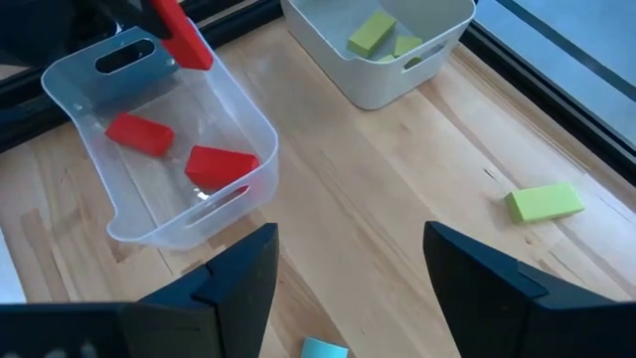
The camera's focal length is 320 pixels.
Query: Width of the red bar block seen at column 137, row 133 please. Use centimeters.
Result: Best guess: 3.2 cm.
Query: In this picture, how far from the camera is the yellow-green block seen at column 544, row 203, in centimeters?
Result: The camera is 29.9 cm from the yellow-green block seen at column 544, row 203.
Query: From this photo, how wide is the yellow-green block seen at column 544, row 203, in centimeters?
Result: 3.0 cm
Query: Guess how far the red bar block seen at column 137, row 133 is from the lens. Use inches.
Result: Depth: 12.9 in.
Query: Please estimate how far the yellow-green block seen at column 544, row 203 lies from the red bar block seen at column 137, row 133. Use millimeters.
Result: Straight line: 403 mm.
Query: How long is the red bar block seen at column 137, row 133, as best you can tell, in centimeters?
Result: Roughly 6.7 cm at its longest.
